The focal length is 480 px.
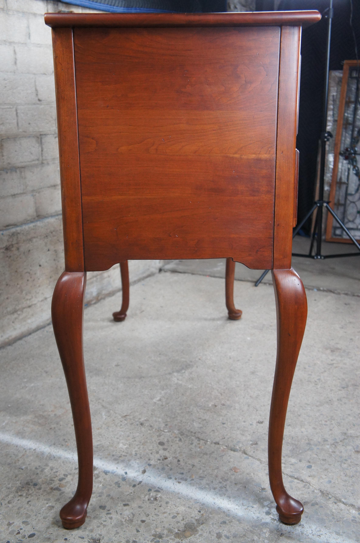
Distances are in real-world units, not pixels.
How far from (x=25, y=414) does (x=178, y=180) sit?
844mm

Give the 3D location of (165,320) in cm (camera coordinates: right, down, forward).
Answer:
(-6, 20, 195)

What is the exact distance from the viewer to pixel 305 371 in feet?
5.10

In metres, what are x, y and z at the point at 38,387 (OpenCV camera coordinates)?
(-0.43, 0.36, 1.46)

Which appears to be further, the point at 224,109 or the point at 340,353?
the point at 340,353

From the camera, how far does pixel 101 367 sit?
62.4 inches

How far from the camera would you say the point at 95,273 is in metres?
2.14

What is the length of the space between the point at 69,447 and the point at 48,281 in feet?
2.78

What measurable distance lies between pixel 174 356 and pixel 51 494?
2.27 feet

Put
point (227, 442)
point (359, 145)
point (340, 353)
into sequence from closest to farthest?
1. point (227, 442)
2. point (340, 353)
3. point (359, 145)

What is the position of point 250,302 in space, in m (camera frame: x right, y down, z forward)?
(0.32, 0.14, 2.16)

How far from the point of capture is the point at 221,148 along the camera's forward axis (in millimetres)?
852

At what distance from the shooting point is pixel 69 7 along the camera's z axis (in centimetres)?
181

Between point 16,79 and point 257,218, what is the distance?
118 centimetres

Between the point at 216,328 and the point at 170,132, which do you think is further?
the point at 216,328

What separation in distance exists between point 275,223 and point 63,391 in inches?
35.1

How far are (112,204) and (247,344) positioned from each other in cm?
102

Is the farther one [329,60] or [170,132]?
[329,60]

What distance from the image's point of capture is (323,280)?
2.45 metres

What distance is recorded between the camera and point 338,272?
258cm

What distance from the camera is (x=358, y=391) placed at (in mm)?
1434

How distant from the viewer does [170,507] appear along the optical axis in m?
1.00

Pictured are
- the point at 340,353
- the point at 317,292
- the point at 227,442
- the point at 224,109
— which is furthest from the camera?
the point at 317,292
